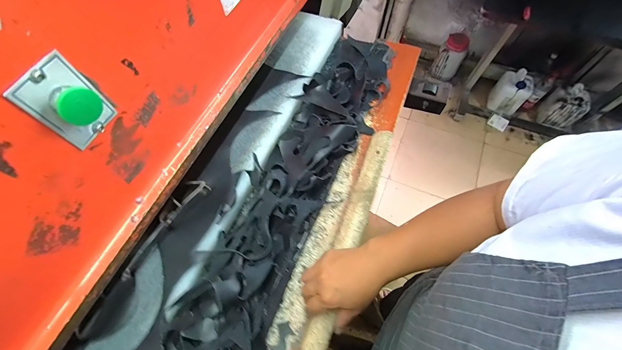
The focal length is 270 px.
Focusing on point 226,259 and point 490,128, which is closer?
point 226,259

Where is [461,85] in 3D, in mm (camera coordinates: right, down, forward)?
(1040, -617, 1870)

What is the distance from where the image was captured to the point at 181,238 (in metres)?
0.469

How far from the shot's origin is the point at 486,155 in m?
1.720

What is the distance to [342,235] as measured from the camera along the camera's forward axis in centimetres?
45.0

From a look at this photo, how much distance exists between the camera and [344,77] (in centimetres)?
63.8

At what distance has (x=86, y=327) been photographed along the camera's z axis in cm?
38.3

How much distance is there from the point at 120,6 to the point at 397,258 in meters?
0.438

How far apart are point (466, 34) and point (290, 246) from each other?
1992 millimetres

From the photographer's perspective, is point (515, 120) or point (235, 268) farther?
point (515, 120)

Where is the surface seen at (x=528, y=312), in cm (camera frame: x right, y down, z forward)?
(15.3, 9.6, 19.0)

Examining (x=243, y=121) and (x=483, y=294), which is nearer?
(x=483, y=294)

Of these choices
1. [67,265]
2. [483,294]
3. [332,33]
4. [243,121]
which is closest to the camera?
[483,294]

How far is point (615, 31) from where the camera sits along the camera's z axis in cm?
104.1

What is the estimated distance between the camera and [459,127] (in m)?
1.817

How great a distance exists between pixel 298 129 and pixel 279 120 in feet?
0.168

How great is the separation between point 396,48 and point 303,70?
0.814 feet

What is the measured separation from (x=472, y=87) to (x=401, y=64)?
1.533 metres

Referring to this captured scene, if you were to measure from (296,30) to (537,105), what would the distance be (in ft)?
5.921

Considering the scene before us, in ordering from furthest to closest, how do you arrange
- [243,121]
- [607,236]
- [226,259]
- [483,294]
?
1. [243,121]
2. [226,259]
3. [483,294]
4. [607,236]

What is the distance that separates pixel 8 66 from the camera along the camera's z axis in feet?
0.756

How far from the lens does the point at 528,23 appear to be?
1365 mm

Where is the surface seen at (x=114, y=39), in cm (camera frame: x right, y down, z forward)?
(-22.0, -15.2, 30.4)
